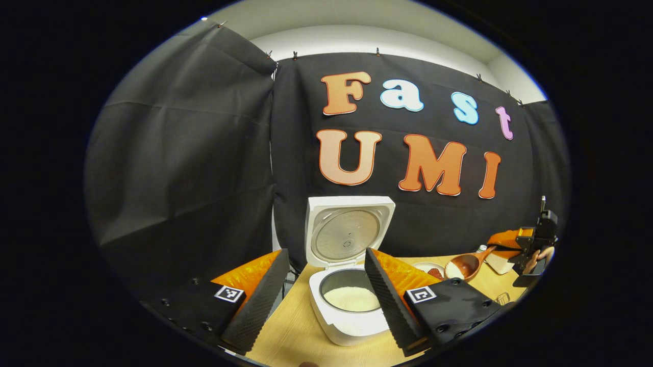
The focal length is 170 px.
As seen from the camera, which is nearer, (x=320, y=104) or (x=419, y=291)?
(x=419, y=291)

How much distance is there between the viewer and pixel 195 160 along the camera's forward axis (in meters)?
0.42

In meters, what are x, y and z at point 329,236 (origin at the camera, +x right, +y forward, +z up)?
(0.005, 0.382, -0.144)

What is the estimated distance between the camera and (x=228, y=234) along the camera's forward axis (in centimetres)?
58.8

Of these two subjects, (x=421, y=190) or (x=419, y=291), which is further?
(x=421, y=190)

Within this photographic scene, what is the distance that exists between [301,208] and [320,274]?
1.852 feet

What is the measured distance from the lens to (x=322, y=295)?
320 mm

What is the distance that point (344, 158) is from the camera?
0.80 meters

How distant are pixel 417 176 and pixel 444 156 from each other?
0.635 ft

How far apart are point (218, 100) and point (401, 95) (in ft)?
2.87

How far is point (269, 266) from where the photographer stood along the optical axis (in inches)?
4.34

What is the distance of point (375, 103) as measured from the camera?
719 millimetres

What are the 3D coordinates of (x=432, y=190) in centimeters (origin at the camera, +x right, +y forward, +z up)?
(52.9, 69.8, -3.3)

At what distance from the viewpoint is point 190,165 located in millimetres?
402

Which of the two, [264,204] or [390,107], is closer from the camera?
[390,107]

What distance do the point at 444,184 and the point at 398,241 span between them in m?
0.42

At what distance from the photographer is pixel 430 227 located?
71.6 centimetres

